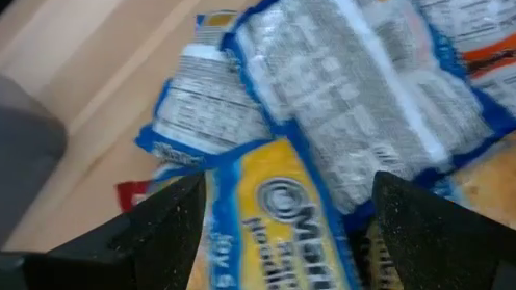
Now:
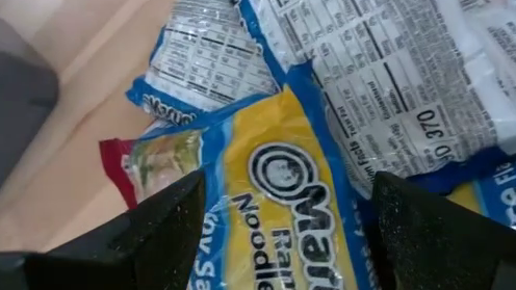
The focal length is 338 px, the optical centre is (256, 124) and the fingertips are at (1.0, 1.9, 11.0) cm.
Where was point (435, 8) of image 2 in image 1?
[380, 75]
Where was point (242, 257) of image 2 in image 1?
[255, 268]
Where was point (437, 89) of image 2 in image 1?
[386, 131]
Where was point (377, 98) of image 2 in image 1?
[345, 139]
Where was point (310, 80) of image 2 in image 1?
[298, 129]
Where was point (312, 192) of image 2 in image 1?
[307, 211]
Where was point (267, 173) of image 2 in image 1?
[271, 200]
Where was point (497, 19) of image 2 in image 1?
[423, 77]
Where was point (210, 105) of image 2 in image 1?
[215, 149]
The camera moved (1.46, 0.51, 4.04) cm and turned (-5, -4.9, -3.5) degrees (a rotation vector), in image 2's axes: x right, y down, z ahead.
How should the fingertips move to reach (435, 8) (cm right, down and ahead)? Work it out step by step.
Same point in image 1: (380, 75)
Lens distortion: small
With the camera's turn undone = (380, 75) rotated by (5, 4.9, 3.5) degrees = (420, 51)
Disparity in y = 51 − 8 = 43 px
Pixels from centre = 51 − 124 = -73 px
Depth = (focal length × move down − pixels from centre × move ahead) / disparity = (338 × 0.51 − (-73) × 4.04) / 43 = (172.38 − (-294.92)) / 43 = 467.3 / 43 = 10.9 cm
Right of the camera = (x − centre x) × depth / focal length = (435 − 256) × 10.9 / 338 = 5.8 cm
Down from the camera = (y − centre y) × depth / focal length = (8 − 124) × 10.9 / 338 = -3.7 cm
From the fingertips = (right, down, depth) − fingertips = (5.8, -3.7, 10.9) − (1.0, 1.9, 11.0) = (4.8, -5.6, -0.1) cm
Between the fingers? no
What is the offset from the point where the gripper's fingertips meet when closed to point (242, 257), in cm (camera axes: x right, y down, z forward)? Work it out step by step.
Same point in image 1: (255, 268)
Lens distortion: small
With the camera's turn undone = (255, 268) rotated by (5, 4.9, 3.5) degrees = (276, 235)
Disparity in x = 276 − 242 = 34 px
Pixels from centre = 276 − 256 = 20 px
Depth = (focal length × move right − pixels from centre × move ahead) / disparity = (338 × 1.46 − 20 × 4.04) / 34 = (493.48 − 80.8) / 34 = 412.68 / 34 = 12.1 cm
Right of the camera = (x − centre x) × depth / focal length = (242 − 256) × 12.1 / 338 = -0.5 cm
Down from the camera = (y − centre y) × depth / focal length = (257 − 124) × 12.1 / 338 = 4.8 cm
From the fingertips = (right, down, depth) − fingertips = (-0.5, 4.8, 12.1) − (1.0, 1.9, 11.0) = (-1.5, 2.9, 1.1) cm
Between the fingers? no
